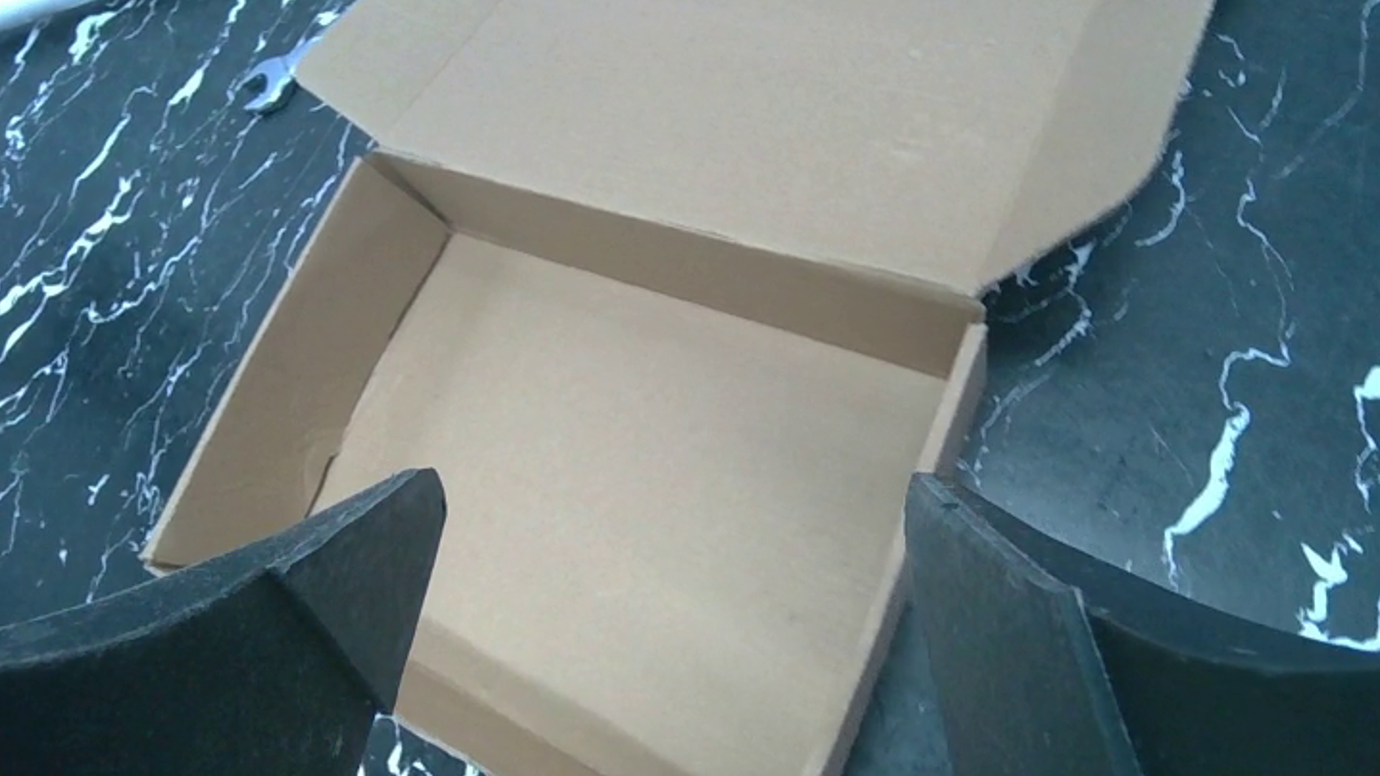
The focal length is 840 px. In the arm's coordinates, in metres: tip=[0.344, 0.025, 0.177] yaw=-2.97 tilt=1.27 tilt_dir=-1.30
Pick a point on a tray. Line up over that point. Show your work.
Tray: pixel (664, 440)
Going straight down, the gripper lands at: (821, 602)
Offset right in the image ≈ -0.058 m
Offset up in the image ≈ 0.065 m
Image right, in the arm's axes = (cos(yaw), sin(yaw)) = (cos(-2.97), sin(-2.97)) = (-0.985, -0.171)
Image up, in the arm's axes = (-sin(yaw), cos(yaw)) = (0.171, -0.985)
Move = offset right × image right + offset up × image up = -0.058 × (-0.985, -0.171) + 0.065 × (0.171, -0.985) = (0.068, -0.054) m
Goal = tip + move = (0.344, 0.025) + (0.068, -0.054) = (0.412, -0.029) m
Distance to move = √(0.068² + (-0.054)²) = 0.087 m
Lined up before the move (within 0.02 m)? 0.087 ≥ 0.02, so no
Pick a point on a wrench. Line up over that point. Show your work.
Wrench: pixel (270, 85)
Going straight down, the gripper lands at: (821, 602)
Offset right in the image ≈ -0.290 m
Offset up in the image ≈ 0.295 m
Image right, in the arm's axes = (cos(yaw), sin(yaw)) = (cos(-2.97), sin(-2.97)) = (-0.985, -0.171)
Image up, in the arm's axes = (-sin(yaw), cos(yaw)) = (0.171, -0.985)
Move = offset right × image right + offset up × image up = -0.290 × (-0.985, -0.171) + 0.295 × (0.171, -0.985) = (0.336, -0.241) m
Goal = tip + move = (0.344, 0.025) + (0.336, -0.241) = (0.680, -0.216) m
Distance to move = √(0.336² + (-0.241)²) = 0.413 m
Lined up before the move (within 0.02 m)? 0.413 ≥ 0.02, so no
